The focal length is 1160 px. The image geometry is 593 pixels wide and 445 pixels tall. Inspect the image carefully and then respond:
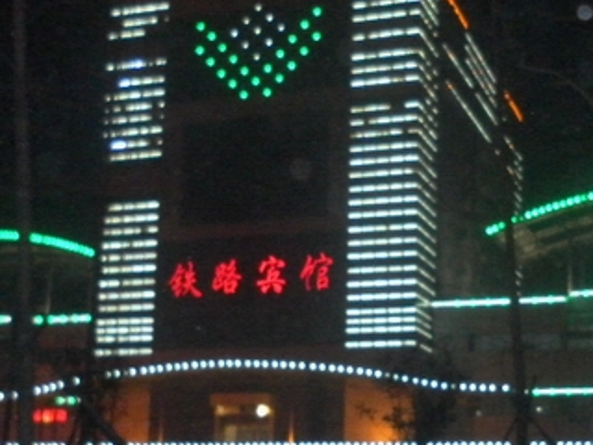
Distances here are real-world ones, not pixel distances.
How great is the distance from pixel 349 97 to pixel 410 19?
4127mm

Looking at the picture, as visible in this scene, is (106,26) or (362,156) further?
(362,156)

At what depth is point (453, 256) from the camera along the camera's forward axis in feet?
165

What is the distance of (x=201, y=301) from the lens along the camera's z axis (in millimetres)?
50215

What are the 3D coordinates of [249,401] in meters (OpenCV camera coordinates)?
(-2.04, 7.70, 49.75)

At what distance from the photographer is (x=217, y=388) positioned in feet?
164

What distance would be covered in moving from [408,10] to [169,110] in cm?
1121

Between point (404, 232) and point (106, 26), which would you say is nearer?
point (106, 26)

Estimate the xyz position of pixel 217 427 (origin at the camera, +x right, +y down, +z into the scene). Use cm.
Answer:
(-344, 892, 5033)

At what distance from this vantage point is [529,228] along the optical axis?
47.6 m

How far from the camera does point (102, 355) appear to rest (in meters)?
47.4

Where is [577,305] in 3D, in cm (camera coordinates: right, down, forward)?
(1109, 324, 4533)

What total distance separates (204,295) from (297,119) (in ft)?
27.9

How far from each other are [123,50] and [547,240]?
3629cm

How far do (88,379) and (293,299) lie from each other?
32.5m

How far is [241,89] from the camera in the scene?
5144 centimetres

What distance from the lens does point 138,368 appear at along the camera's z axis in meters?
48.1

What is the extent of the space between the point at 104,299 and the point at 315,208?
10.6 m

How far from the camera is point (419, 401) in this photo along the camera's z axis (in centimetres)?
3499

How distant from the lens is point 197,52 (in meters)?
52.5

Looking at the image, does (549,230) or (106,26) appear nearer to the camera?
(106,26)
